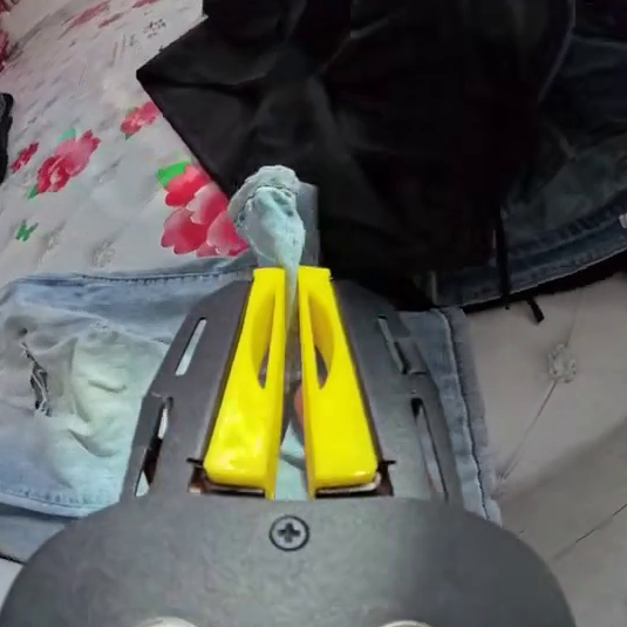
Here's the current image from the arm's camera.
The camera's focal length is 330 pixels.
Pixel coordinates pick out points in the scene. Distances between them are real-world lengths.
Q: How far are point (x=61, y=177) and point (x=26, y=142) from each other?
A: About 28.4 cm apart.
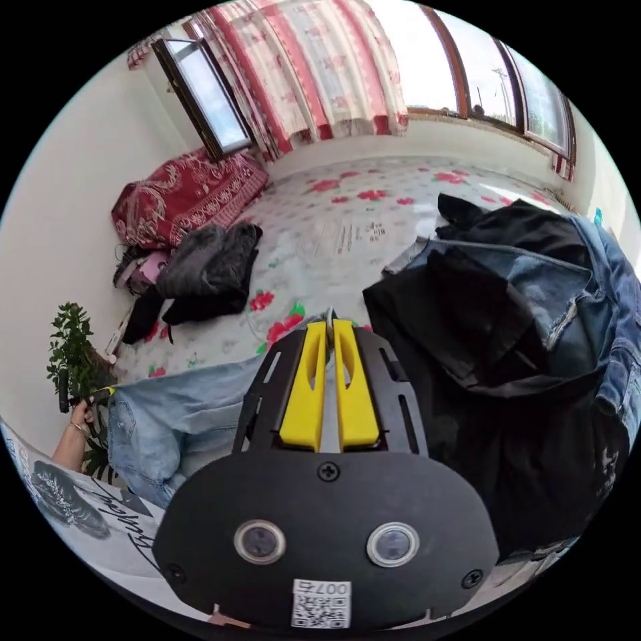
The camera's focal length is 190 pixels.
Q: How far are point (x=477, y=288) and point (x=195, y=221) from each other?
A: About 134.0 cm apart.
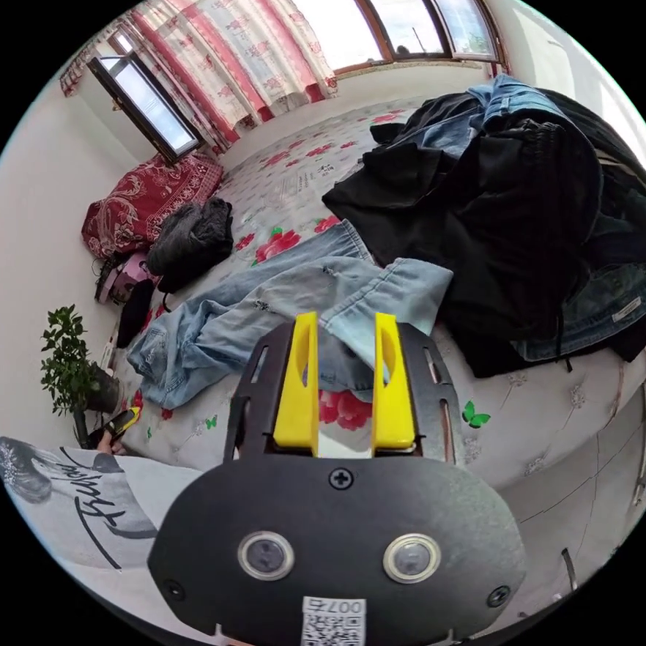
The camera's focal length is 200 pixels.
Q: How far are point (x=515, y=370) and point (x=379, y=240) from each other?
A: About 35.5 cm apart.
